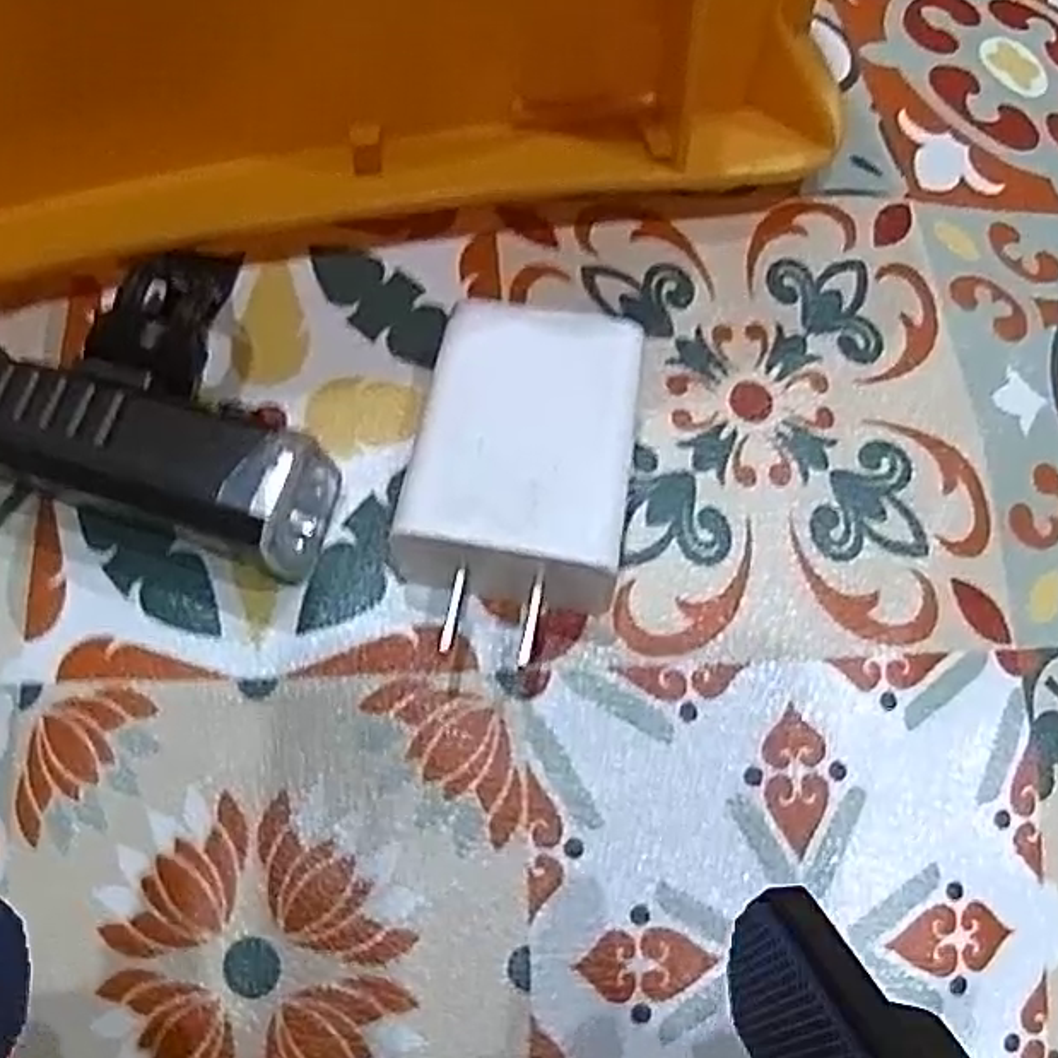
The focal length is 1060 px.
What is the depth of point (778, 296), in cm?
19.4
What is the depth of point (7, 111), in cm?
17.8
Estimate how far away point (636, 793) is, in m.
0.170
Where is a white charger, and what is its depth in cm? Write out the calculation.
Pixel: (525, 440)
Endpoints: (499, 597), (535, 308)
Size in pixels = √((535 − 499)² + (597 − 308)²) = 291 px
Real size ≈ 5.0 cm
Distance = focal length × real size ÷ size in pixels = 1060 × 5.0 ÷ 291 = 18.2 cm
